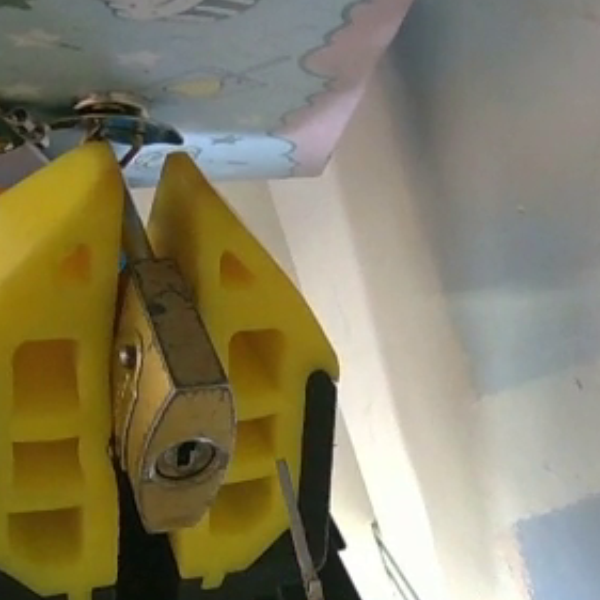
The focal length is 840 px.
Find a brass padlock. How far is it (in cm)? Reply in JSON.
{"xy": [171, 402], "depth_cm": 10.2}
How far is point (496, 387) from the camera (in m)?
0.227
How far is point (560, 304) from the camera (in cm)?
16.3
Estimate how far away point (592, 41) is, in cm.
12.0
